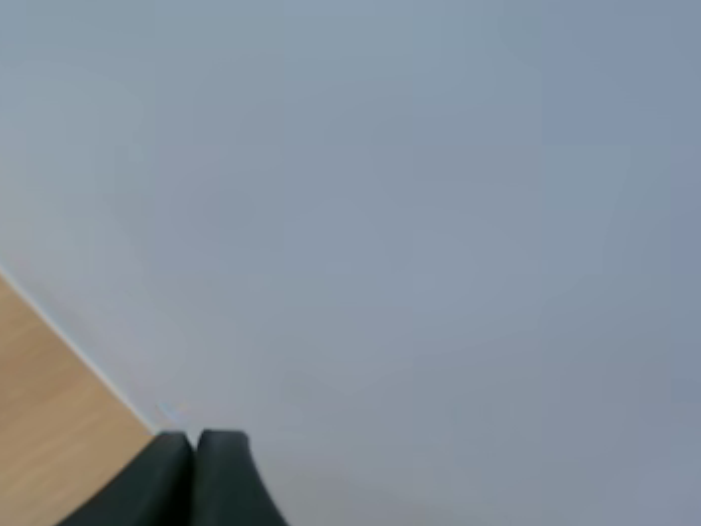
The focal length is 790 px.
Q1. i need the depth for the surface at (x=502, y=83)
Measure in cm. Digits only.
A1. 20.8

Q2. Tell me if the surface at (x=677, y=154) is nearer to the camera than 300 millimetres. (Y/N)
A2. Y.

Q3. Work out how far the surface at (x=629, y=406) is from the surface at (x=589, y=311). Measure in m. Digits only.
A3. 0.030

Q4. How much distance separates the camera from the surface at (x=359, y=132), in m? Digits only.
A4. 0.248

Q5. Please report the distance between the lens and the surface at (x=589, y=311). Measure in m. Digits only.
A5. 0.222

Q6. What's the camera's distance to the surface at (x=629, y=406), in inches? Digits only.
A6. 8.9

